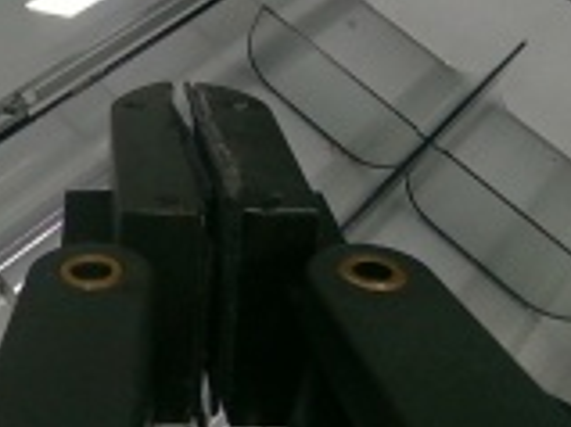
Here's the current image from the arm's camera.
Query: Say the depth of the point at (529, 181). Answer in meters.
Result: Approximately 0.261 meters.
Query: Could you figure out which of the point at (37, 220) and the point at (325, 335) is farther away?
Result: The point at (37, 220).
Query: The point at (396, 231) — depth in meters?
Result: Approximately 0.232 meters.
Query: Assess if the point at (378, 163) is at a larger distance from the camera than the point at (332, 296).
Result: Yes.
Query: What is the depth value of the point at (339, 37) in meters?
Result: Approximately 0.265 meters.
